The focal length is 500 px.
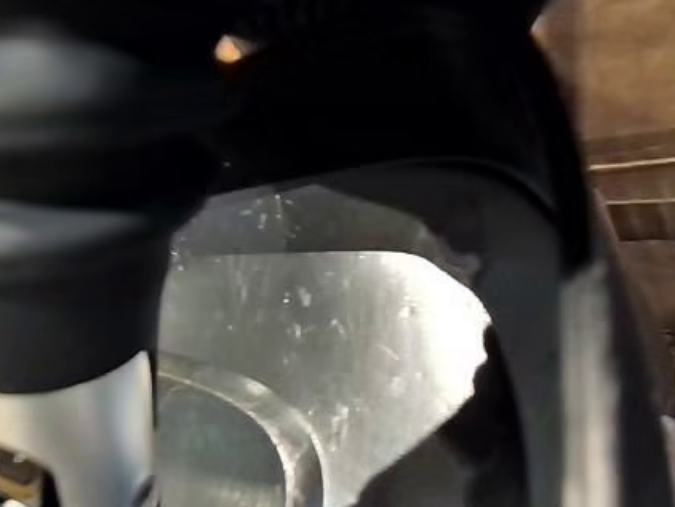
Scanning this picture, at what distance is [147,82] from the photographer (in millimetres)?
55

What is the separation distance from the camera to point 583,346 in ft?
0.23

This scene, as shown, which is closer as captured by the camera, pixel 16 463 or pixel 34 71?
pixel 34 71

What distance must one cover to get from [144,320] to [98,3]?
0.04m

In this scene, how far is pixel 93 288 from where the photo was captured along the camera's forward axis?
0.06 metres

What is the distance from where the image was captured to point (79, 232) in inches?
2.20

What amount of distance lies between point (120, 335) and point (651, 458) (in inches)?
2.88

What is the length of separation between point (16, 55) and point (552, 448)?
97mm

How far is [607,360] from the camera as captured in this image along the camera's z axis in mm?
69

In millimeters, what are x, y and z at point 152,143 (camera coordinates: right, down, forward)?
(-21, -12, 58)

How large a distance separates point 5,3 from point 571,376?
76 millimetres

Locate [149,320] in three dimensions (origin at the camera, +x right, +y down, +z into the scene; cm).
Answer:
(-2.7, 1.0, 7.1)

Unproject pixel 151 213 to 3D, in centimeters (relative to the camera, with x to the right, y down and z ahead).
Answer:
(-2.2, -0.5, 6.1)

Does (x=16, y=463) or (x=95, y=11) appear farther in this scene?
(x=16, y=463)

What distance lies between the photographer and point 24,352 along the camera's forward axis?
60 millimetres

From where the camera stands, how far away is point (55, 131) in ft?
0.16

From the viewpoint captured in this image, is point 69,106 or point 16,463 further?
point 16,463

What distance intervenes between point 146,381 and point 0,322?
0.94 inches

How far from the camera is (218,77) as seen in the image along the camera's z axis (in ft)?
0.21

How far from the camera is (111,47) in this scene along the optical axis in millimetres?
51
